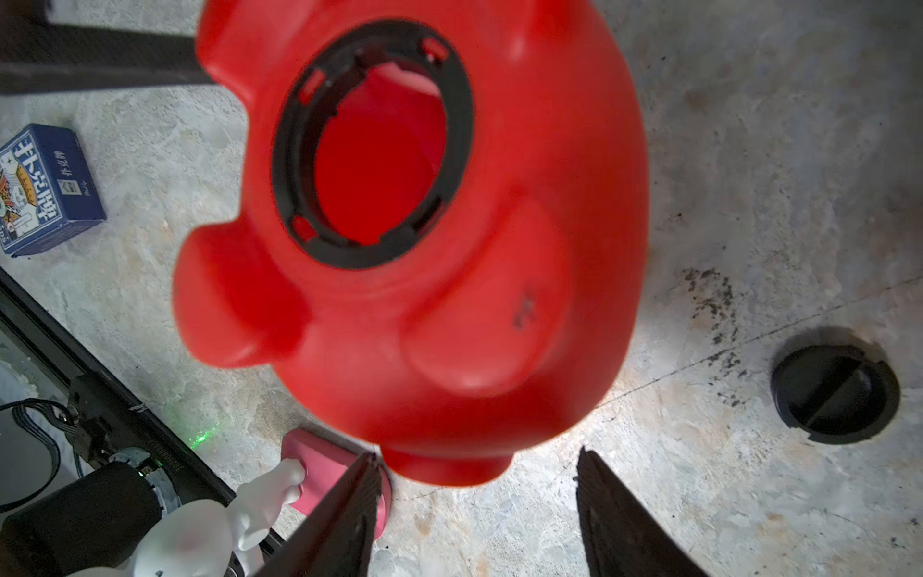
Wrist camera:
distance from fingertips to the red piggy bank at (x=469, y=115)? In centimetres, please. 8.7
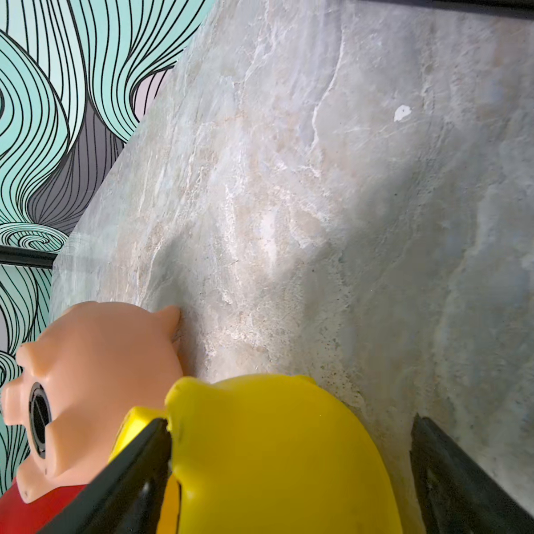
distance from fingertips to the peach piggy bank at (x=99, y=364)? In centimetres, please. 14.9
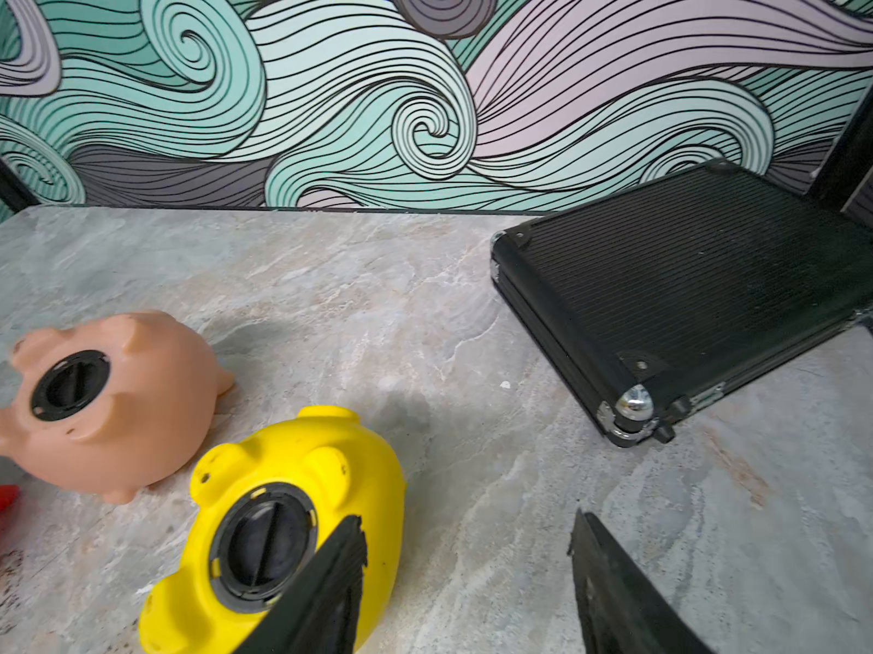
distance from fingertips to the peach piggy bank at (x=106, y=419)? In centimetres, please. 22.8
